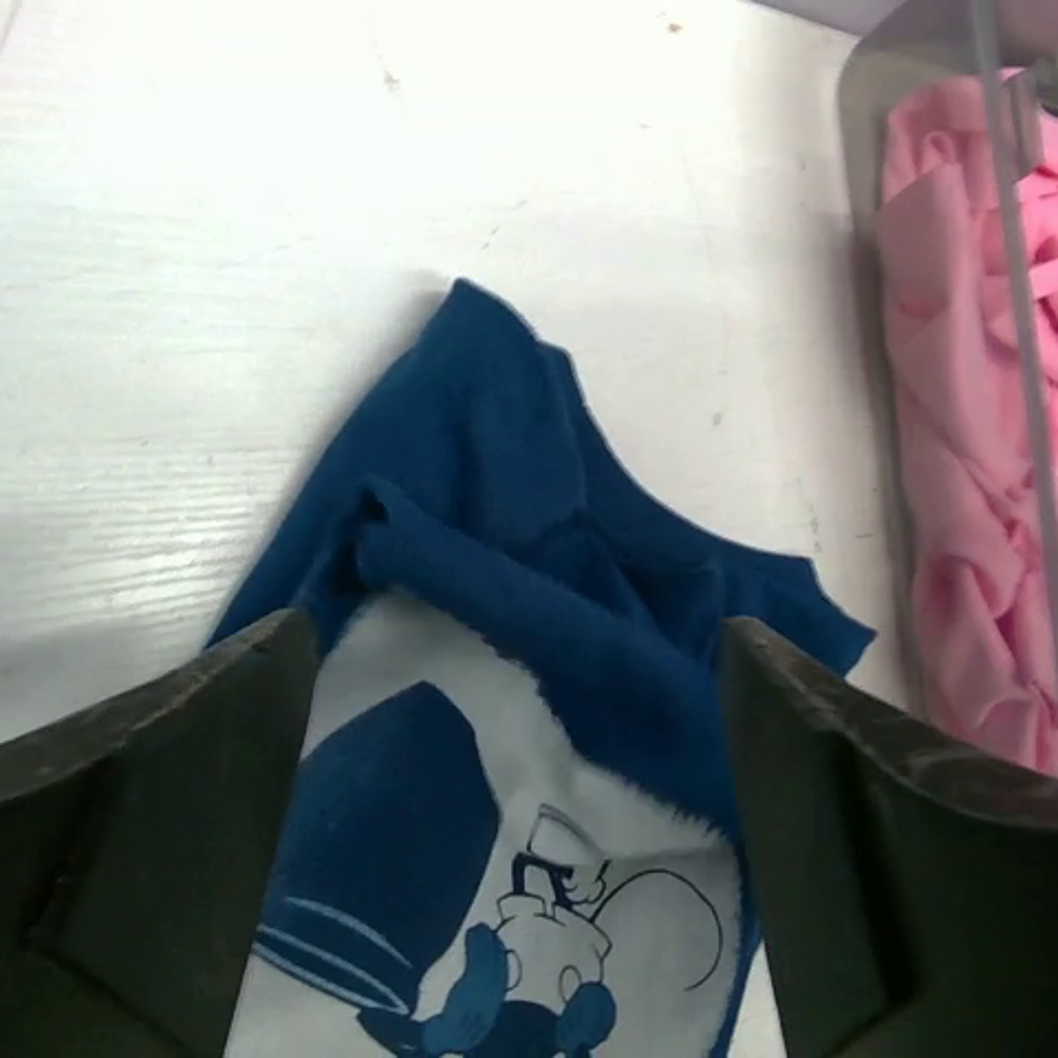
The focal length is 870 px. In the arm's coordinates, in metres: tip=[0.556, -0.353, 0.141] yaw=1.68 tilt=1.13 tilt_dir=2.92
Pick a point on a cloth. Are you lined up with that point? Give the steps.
Cloth: pixel (508, 880)
Going straight down, the gripper lands at: (352, 642)
Gap right in the image ≈ 0.043 m
Gap up in the image ≈ -0.061 m
Image right, in the arm's axes = (cos(yaw), sin(yaw)) = (cos(1.68), sin(1.68)) = (-0.109, 0.994)
Image up, in the arm's axes = (-sin(yaw), cos(yaw)) = (-0.994, -0.109)
Move = gap right × image right + gap up × image up = 0.043 × (-0.109, 0.994) + (-0.061) × (-0.994, -0.109) = (0.056, 0.049) m
New position = tip + move = (0.556, -0.353) + (0.056, 0.049) = (0.612, -0.304) m
Distance to move = √(0.056² + 0.049²) = 0.074 m
Lined up (within 0.02 m)? 0.074 ≥ 0.02, so no
